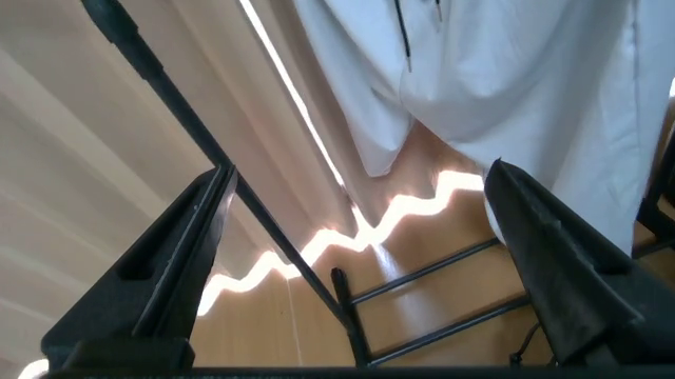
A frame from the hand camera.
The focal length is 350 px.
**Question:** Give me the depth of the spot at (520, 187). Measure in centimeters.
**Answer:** Approximately 14.2 centimeters.

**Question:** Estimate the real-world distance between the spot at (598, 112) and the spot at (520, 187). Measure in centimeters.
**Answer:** Approximately 22.0 centimeters.

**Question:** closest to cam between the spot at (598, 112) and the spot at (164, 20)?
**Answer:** The spot at (598, 112).

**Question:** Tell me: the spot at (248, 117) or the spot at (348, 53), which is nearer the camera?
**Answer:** The spot at (348, 53).

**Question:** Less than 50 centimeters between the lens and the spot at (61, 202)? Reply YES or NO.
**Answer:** NO.

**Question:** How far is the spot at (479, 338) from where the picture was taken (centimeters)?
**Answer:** Approximately 74.5 centimeters.

